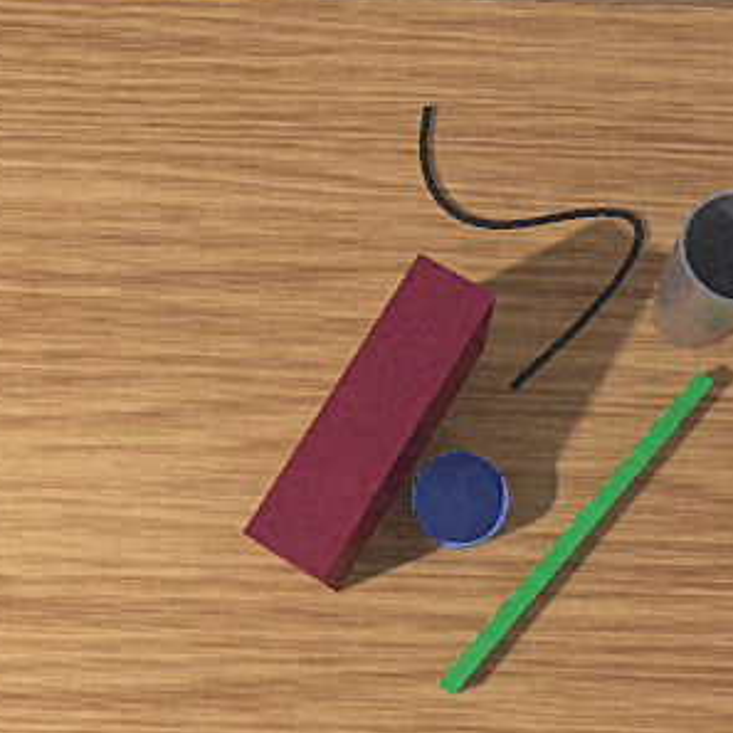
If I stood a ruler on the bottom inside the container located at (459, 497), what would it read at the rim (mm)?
26
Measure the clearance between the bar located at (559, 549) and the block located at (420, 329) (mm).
82
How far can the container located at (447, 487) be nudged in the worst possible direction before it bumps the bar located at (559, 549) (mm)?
33
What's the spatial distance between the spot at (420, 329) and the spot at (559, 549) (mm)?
165
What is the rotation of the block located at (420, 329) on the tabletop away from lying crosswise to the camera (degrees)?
59
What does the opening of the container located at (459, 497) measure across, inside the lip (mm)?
56
